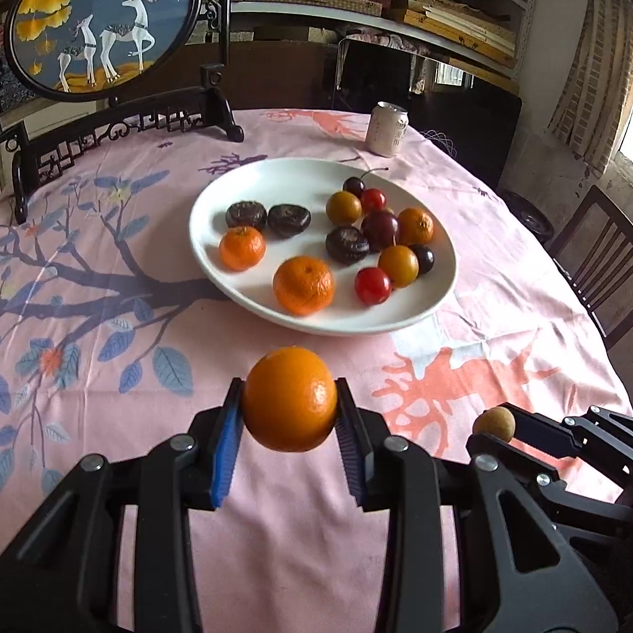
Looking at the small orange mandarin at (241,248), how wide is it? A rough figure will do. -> Around 4 cm.
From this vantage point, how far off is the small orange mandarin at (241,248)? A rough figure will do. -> Around 24 cm.
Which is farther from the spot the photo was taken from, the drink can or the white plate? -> The drink can.
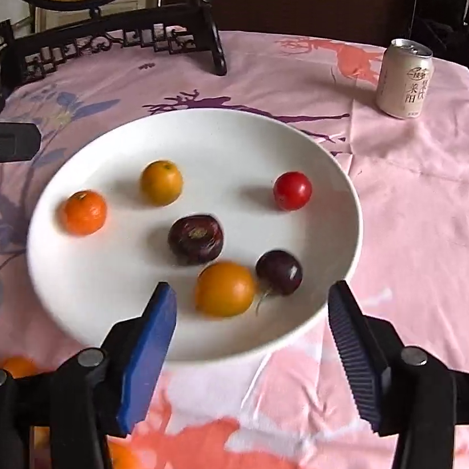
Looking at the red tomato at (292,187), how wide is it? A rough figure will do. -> Around 3 cm.
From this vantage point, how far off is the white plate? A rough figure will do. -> Around 24 cm.
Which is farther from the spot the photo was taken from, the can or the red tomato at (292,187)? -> The can.
